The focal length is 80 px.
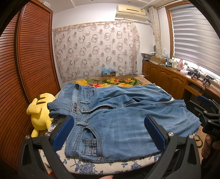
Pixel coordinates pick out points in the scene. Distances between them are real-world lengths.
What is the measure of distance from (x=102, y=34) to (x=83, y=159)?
231.1cm

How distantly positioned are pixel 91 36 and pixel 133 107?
2.106m

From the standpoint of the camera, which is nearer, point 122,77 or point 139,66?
point 122,77

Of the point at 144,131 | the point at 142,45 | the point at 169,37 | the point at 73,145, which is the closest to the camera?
the point at 73,145

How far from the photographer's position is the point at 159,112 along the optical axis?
0.326 m

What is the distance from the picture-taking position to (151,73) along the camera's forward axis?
195.7 centimetres

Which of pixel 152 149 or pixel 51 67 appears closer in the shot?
pixel 152 149

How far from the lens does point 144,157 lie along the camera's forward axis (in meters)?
0.175

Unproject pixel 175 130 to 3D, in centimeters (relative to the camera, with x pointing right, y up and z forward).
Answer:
(25.6, -14.8, 22.6)

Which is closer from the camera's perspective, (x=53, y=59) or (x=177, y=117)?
(x=177, y=117)

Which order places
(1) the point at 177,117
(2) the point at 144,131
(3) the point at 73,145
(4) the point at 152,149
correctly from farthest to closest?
(1) the point at 177,117 > (2) the point at 144,131 > (3) the point at 73,145 > (4) the point at 152,149

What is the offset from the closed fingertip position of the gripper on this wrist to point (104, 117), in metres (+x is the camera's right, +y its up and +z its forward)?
(-0.020, -0.065, 0.192)

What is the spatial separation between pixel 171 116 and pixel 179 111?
8.6cm

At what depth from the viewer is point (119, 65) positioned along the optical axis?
2224 mm

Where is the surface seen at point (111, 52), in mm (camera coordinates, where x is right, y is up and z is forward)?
(64, 1008, 2057)

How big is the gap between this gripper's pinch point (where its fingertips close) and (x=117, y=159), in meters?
0.159

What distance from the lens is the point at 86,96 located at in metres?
0.453

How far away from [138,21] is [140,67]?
57.43 inches

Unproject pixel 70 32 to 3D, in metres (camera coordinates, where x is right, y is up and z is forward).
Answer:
(-1.011, 1.533, 1.612)

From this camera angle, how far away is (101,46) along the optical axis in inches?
76.42

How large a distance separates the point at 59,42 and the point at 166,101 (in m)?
2.461

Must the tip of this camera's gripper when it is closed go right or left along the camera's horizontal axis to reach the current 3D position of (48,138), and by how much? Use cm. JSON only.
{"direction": "left", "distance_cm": 5.6}

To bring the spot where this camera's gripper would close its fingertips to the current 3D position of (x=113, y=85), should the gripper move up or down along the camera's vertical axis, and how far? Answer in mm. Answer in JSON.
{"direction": "up", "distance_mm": 134}

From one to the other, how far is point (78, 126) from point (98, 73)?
80.95 inches

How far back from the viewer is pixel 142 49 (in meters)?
2.106

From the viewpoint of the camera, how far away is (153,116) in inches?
12.23

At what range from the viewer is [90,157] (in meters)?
0.184
